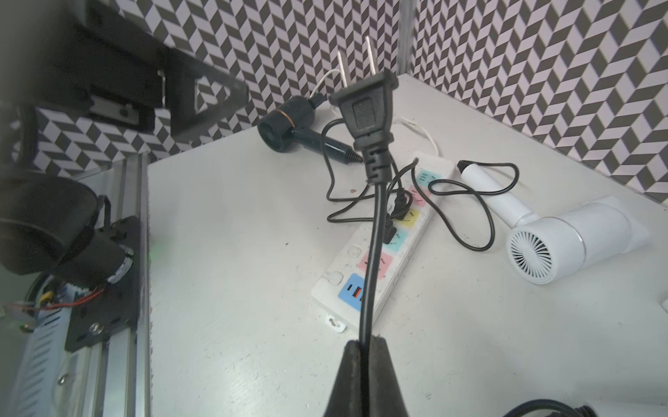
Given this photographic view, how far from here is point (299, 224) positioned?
37.4 cm

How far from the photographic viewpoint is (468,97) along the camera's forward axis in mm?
568

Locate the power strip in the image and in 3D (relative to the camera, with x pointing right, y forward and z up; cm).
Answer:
(398, 243), at (7.2, 31.5, -3.5)

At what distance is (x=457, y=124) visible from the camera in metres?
0.53

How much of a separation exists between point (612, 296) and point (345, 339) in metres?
0.33

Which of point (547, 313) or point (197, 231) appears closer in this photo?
point (547, 313)

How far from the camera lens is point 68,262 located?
261mm

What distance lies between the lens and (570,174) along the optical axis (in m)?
0.41

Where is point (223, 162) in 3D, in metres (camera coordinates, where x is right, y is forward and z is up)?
(-0.256, 0.488, 0.104)

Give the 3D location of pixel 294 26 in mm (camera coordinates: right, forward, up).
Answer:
(-118, 536, 408)

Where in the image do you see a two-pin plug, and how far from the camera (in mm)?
(365, 105), 90 mm

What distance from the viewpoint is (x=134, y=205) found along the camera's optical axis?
0.42 meters

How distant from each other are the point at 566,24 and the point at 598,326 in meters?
0.43

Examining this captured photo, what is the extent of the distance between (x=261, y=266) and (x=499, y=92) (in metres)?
0.57

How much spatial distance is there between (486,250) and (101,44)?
16.17 inches

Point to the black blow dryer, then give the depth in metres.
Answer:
[289,125], 0.474 metres

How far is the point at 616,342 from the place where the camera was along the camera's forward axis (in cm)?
25.0

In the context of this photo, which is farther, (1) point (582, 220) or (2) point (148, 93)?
(1) point (582, 220)

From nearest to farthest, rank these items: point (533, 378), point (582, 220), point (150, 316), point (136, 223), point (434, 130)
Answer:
point (533, 378) → point (582, 220) → point (150, 316) → point (136, 223) → point (434, 130)

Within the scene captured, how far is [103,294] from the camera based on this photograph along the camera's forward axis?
0.984ft
